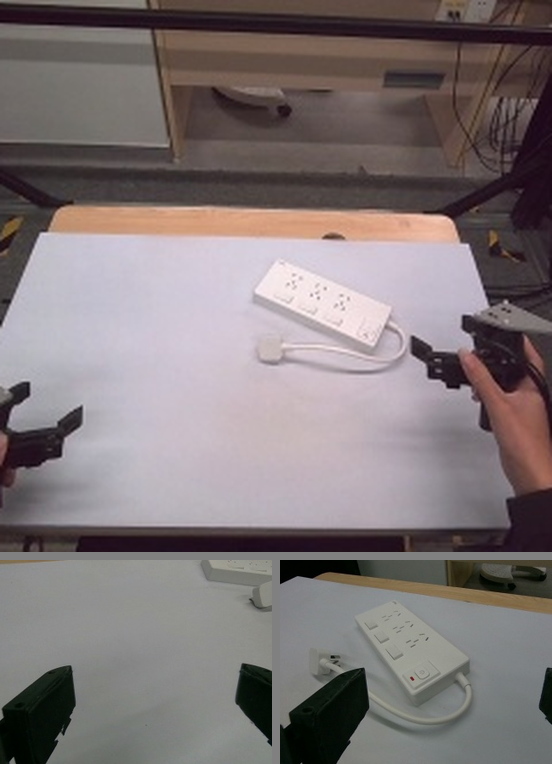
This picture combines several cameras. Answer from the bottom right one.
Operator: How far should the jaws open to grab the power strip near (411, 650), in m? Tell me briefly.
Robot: 0.085m
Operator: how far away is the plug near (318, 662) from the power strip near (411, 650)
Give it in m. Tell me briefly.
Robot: About 0.124m apart.
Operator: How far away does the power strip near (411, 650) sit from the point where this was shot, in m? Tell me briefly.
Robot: Maybe 0.251m.
